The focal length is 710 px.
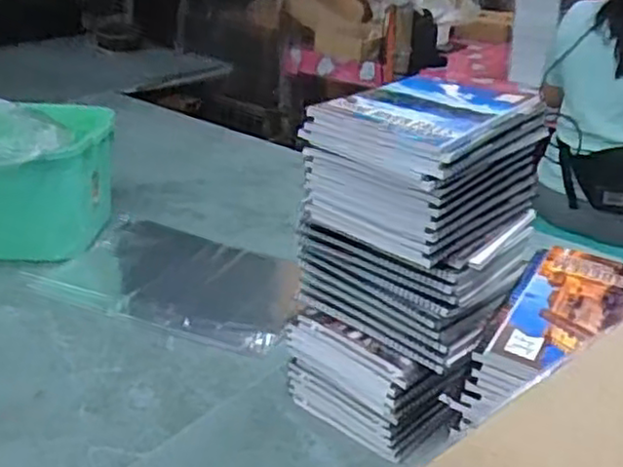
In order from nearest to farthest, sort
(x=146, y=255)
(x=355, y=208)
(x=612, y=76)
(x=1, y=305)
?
(x=355, y=208) → (x=1, y=305) → (x=146, y=255) → (x=612, y=76)

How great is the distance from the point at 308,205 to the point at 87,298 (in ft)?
1.659

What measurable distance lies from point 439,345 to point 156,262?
2.185ft

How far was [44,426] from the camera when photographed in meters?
0.838

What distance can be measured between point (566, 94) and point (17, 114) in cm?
135.2

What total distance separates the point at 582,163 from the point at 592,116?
12.7 cm

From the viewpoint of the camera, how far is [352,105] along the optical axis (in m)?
0.702

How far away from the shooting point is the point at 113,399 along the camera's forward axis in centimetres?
88.2

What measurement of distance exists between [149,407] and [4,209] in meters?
0.501

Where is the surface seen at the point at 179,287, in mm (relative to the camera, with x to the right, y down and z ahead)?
(-206, 83, 1130)

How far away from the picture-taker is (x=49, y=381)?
93.5 cm

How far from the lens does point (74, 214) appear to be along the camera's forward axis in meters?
1.262

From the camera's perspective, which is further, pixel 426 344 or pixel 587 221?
pixel 587 221

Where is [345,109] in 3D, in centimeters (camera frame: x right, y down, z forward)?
(3.4, -12.2, 69.4)

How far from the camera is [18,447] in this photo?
792mm

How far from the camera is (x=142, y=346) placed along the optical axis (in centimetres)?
98.0

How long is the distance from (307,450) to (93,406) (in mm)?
271

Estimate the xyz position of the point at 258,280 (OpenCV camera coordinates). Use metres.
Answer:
(-0.078, 0.070, 1.076)

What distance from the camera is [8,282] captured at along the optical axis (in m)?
1.156

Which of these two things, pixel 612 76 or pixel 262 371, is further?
pixel 612 76

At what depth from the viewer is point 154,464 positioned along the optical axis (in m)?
0.774

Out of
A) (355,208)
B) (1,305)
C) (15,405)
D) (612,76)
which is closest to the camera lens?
(355,208)

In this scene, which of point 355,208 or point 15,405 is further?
point 15,405
